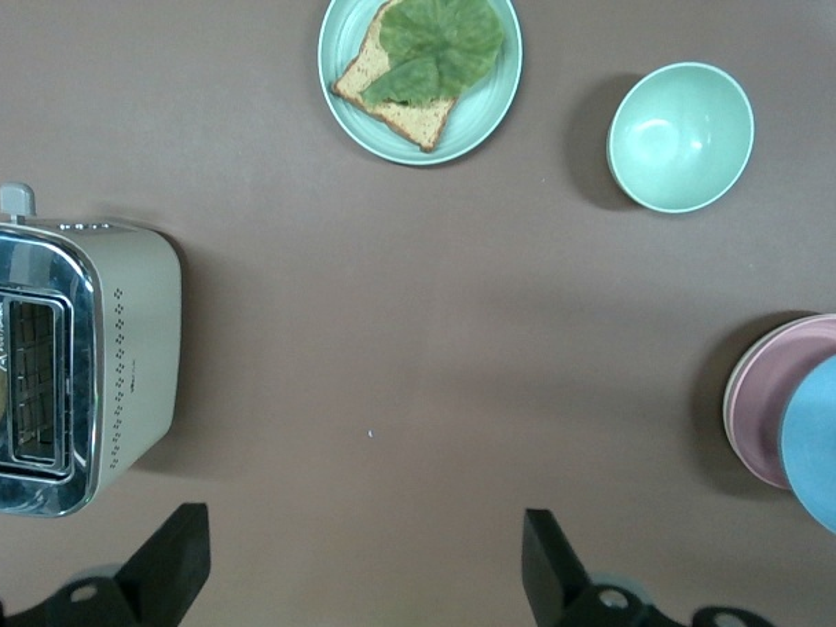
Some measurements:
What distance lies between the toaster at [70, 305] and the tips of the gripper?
Approximately 36.8 cm.

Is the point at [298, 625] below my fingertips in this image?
Yes.

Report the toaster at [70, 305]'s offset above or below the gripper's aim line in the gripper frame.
6.3 cm up.

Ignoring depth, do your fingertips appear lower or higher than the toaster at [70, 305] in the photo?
Lower.

